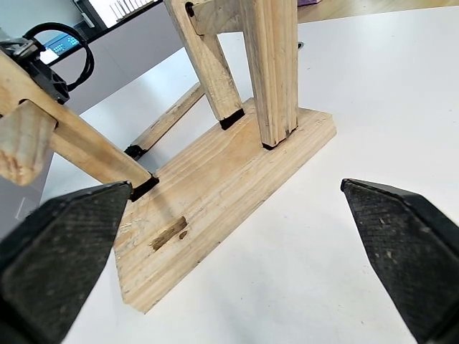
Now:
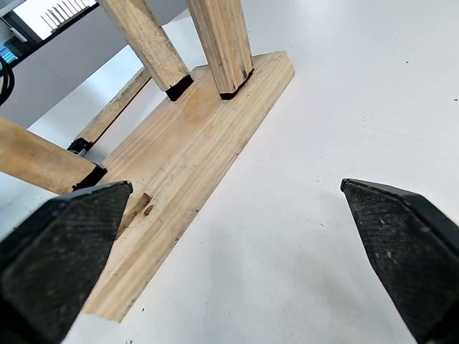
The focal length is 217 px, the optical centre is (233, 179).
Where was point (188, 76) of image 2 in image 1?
[240, 110]
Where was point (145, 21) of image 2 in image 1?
[215, 62]
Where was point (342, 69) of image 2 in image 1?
[397, 143]
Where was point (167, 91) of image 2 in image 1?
[220, 121]
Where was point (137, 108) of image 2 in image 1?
[189, 124]
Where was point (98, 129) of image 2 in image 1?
[153, 138]
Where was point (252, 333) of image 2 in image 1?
out of view
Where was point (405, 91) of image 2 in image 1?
out of view
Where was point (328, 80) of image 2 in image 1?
[380, 152]
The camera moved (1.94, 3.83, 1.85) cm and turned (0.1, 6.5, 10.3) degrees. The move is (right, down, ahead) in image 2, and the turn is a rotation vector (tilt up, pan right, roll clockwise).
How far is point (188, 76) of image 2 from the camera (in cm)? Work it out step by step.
Same point in image 1: (240, 110)
Lens distortion: small
With the camera's turn undone = (240, 110) rotated by (-0.1, -6.5, -10.3) degrees = (203, 112)
Disparity in y = 112 − 76 = 36 px
Pixels from centre = 112 − 179 = -67 px
Depth = (focal length × move down − pixels from centre × move ahead) ÷ disparity = (217 × 3.83 − (-67) × 1.85) ÷ 36 = (831.11 − (-123.95)) ÷ 36 = 955.06 ÷ 36 = 26.5 cm
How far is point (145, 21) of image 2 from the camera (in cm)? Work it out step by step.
Same point in image 1: (215, 62)
Lens distortion: small
With the camera's turn undone = (215, 62) rotated by (-0.1, -6.5, -10.3) degrees = (169, 67)
Disparity in y = 67 − 21 = 46 px
Pixels from centre = 67 − 179 = -112 px
Depth = (focal length × move down − pixels from centre × move ahead) ÷ disparity = (217 × 3.83 − (-112) × 1.85) ÷ 46 = (831.11 − (-207.2)) ÷ 46 = 1038.31 ÷ 46 = 22.6 cm
